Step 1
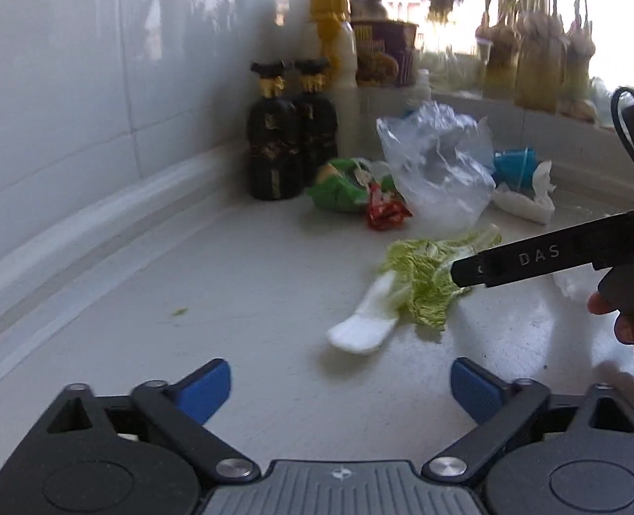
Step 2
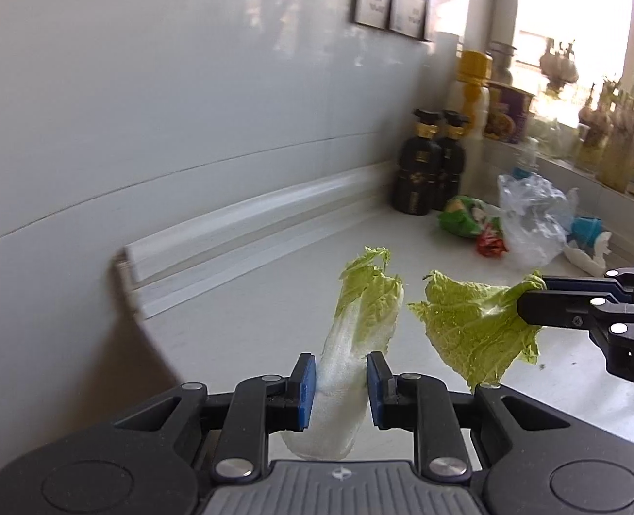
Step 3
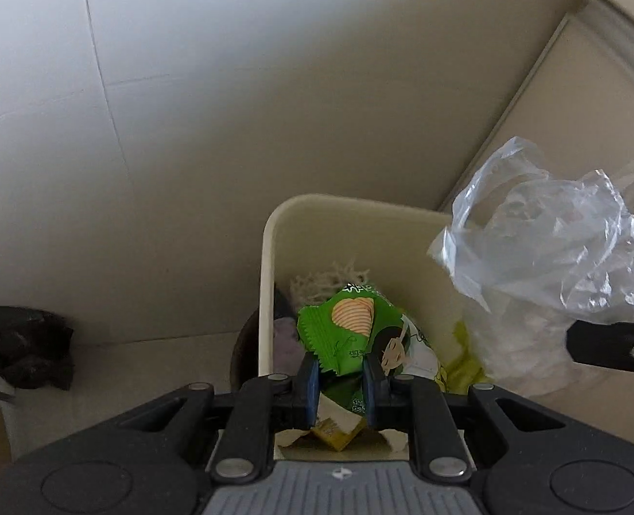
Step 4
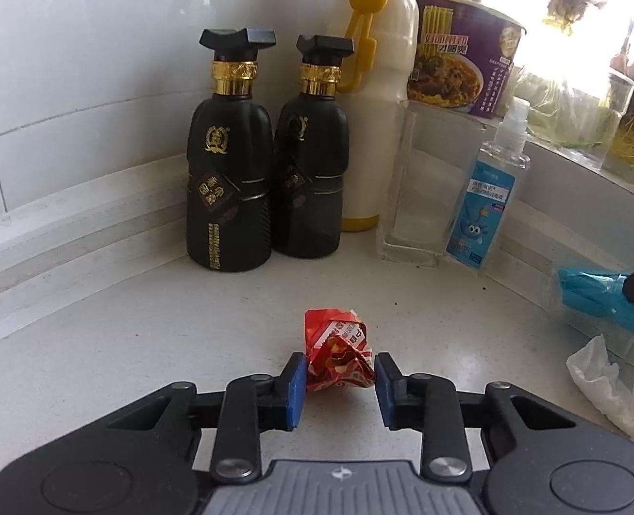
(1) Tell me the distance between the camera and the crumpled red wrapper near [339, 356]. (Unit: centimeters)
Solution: Around 12.9 centimeters.
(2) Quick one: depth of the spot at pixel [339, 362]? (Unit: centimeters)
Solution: About 12.8 centimeters.
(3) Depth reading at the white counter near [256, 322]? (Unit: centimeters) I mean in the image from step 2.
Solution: About 28.3 centimeters.
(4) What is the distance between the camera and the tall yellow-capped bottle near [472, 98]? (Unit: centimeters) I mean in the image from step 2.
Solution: 41.9 centimeters from the camera.
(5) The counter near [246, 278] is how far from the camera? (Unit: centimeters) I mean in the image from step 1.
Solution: Estimated at 24.5 centimeters.
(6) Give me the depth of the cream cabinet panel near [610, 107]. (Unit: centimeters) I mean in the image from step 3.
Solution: Estimated at 16.8 centimeters.
